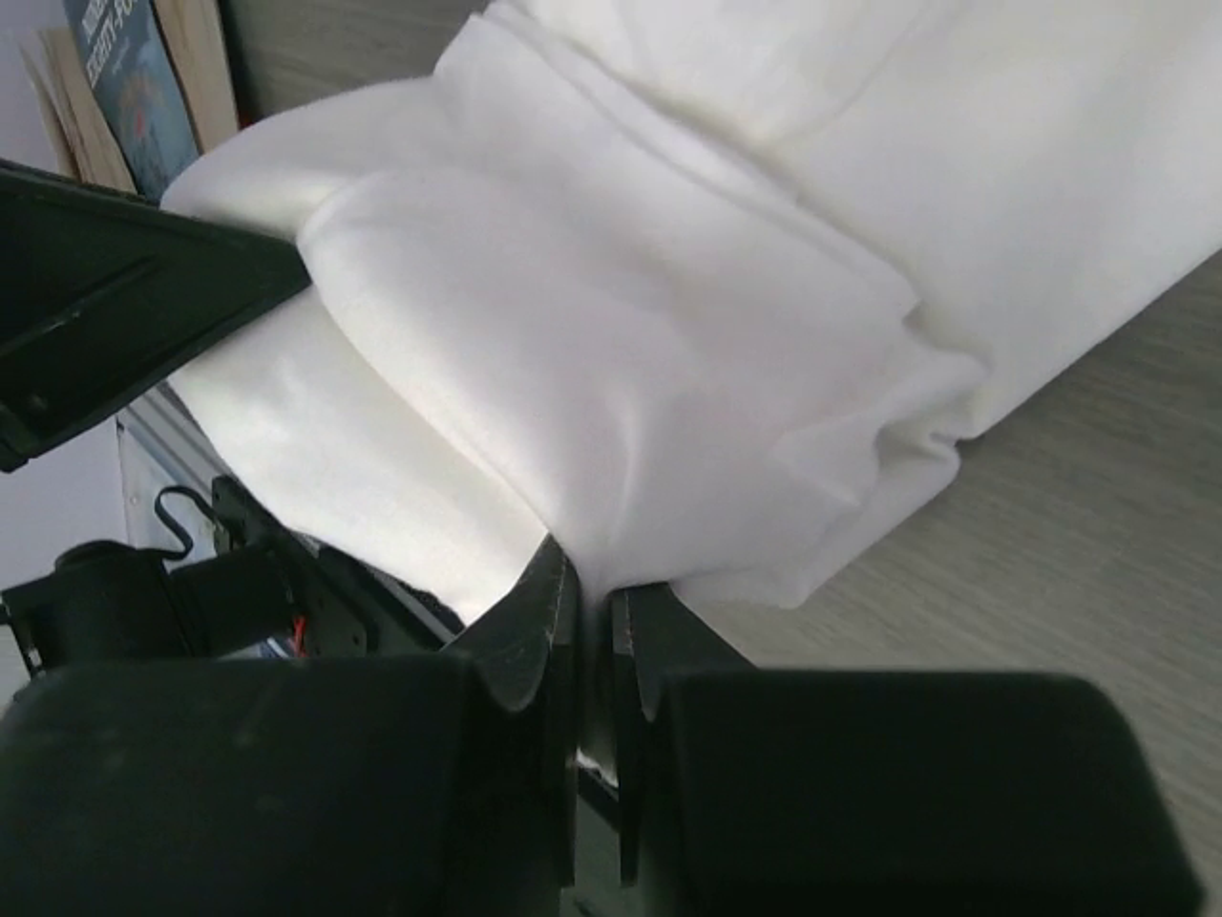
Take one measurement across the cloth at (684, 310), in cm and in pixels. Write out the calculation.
Real size ≈ 21.1 cm
Endpoints: (277, 310), (1137, 310)
Size in pixels = 1137 - 277 = 860 px
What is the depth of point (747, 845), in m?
0.033
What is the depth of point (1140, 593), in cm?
18.2
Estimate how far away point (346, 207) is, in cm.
18.2
